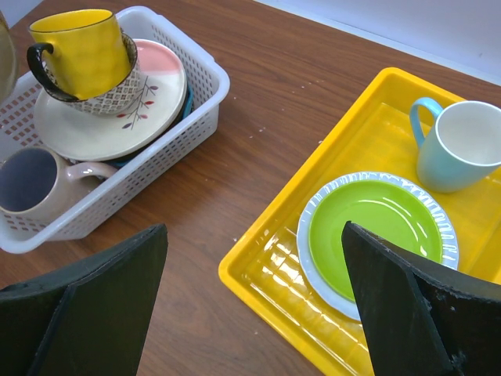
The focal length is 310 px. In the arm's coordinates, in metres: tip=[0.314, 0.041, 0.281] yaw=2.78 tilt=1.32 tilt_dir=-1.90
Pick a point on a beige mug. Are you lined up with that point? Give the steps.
Beige mug: pixel (41, 186)
Going straight down, the gripper lands at: (282, 295)
Offset right in the picture ≈ -0.278 m
Offset up in the picture ≈ 0.112 m
Picture right, in the arm's axes = (cos(yaw), sin(yaw)) = (cos(2.78), sin(2.78)) = (-0.935, 0.354)
Picture up, in the arm's axes = (-sin(yaw), cos(yaw)) = (-0.354, -0.935)
Move = offset right × picture right + offset up × picture up = -0.278 × (-0.935, 0.354) + 0.112 × (-0.354, -0.935) = (0.220, -0.203) m
Goal = tip + move = (0.314, 0.041) + (0.220, -0.203) = (0.534, -0.162) m
Length of the move = √(0.220² + (-0.203)²) = 0.299 m
Lined up (within 0.02 m)? 0.299 ≥ 0.02, so no
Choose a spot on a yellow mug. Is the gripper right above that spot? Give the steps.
Yellow mug: pixel (81, 46)
Going straight down, the gripper lands at: (282, 295)
Offset right in the picture ≈ -0.186 m
Offset up in the picture ≈ 0.217 m
Picture right, in the arm's axes = (cos(yaw), sin(yaw)) = (cos(2.78), sin(2.78)) = (-0.935, 0.354)
Picture up, in the arm's axes = (-sin(yaw), cos(yaw)) = (-0.354, -0.935)
Move = offset right × picture right + offset up × picture up = -0.186 × (-0.935, 0.354) + 0.217 × (-0.354, -0.935) = (0.097, -0.269) m
Goal = tip + move = (0.314, 0.041) + (0.097, -0.269) = (0.411, -0.228) m
Length of the move = √(0.097² + (-0.269)²) = 0.286 m
Lined up (within 0.02 m)? 0.286 ≥ 0.02, so no
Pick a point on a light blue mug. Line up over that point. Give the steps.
Light blue mug: pixel (456, 162)
Going straight down, the gripper lands at: (282, 295)
Offset right in the picture ≈ 0.195 m
Offset up in the picture ≈ 0.122 m
Picture right, in the arm's axes = (cos(yaw), sin(yaw)) = (cos(2.78), sin(2.78)) = (-0.935, 0.354)
Picture up, in the arm's axes = (-sin(yaw), cos(yaw)) = (-0.354, -0.935)
Move = offset right × picture right + offset up × picture up = 0.195 × (-0.935, 0.354) + 0.122 × (-0.354, -0.935) = (-0.226, -0.045) m
Goal = tip + move = (0.314, 0.041) + (-0.226, -0.045) = (0.088, -0.004) m
Length of the move = √((-0.226)² + (-0.045)²) = 0.230 m
Lined up already (within 0.02 m)? 0.230 ≥ 0.02, so no
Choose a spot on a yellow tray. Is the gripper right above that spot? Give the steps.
Yellow tray: pixel (371, 140)
Going straight down, the gripper lands at: (282, 295)
Offset right in the picture ≈ 0.138 m
Offset up in the picture ≈ 0.216 m
Picture right, in the arm's axes = (cos(yaw), sin(yaw)) = (cos(2.78), sin(2.78)) = (-0.935, 0.354)
Picture up, in the arm's axes = (-sin(yaw), cos(yaw)) = (-0.354, -0.935)
Move = offset right × picture right + offset up × picture up = 0.138 × (-0.935, 0.354) + 0.216 × (-0.354, -0.935) = (-0.205, -0.153) m
Goal = tip + move = (0.314, 0.041) + (-0.205, -0.153) = (0.109, -0.112) m
Length of the move = √((-0.205)² + (-0.153)²) = 0.256 m
Lined up (within 0.02 m)? 0.256 ≥ 0.02, so no
